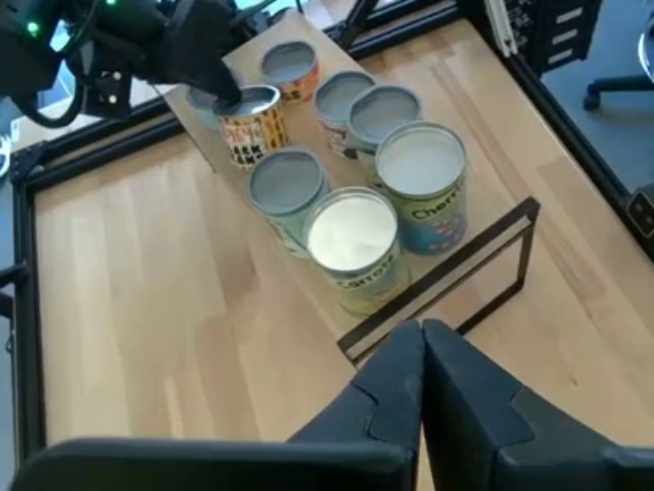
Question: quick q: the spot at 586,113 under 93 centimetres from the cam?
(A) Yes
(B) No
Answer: B

